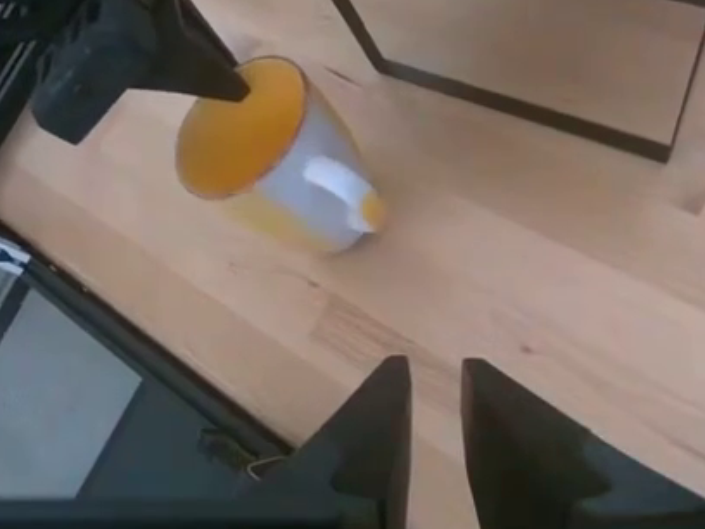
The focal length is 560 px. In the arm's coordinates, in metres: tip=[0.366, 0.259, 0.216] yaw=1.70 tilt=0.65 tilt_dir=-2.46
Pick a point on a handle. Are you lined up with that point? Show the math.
Handle: at (327, 172)
Going straight down, the gripper lands at: (555, 381)
Error right in the picture ≈ -0.103 m
Error up in the picture ≈ 0.108 m
Picture right, in the arm's axes = (cos(yaw), sin(yaw)) = (cos(1.70), sin(1.70)) = (-0.129, 0.992)
Picture up, in the arm's axes = (-sin(yaw), cos(yaw)) = (-0.992, -0.129)
Move = error right × picture right + error up × picture up = -0.103 × (-0.129, 0.992) + 0.108 × (-0.992, -0.129) = (-0.094, -0.116) m
Target = tip + move = (0.366, 0.259) + (-0.094, -0.116) = (0.272, 0.143) m
Length of the move = √((-0.094)² + (-0.116)²) = 0.149 m
Lined up (within 0.02 m)? 0.149 ≥ 0.02, so no
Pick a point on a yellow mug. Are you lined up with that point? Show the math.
Yellow mug: at (265, 146)
Going straight down, the gripper lands at: (555, 381)
Error right in the picture ≈ -0.128 m
Error up in the picture ≈ 0.117 m
Picture right, in the arm's axes = (cos(yaw), sin(yaw)) = (cos(1.70), sin(1.70)) = (-0.129, 0.992)
Picture up, in the arm's axes = (-sin(yaw), cos(yaw)) = (-0.992, -0.129)
Move = error right × picture right + error up × picture up = -0.128 × (-0.129, 0.992) + 0.117 × (-0.992, -0.129) = (-0.100, -0.142) m
Target = tip + move = (0.366, 0.259) + (-0.100, -0.142) = (0.266, 0.117) m
Length of the move = √((-0.100)² + (-0.142)²) = 0.174 m
Lined up (within 0.02 m)? 0.174 ≥ 0.02, so no
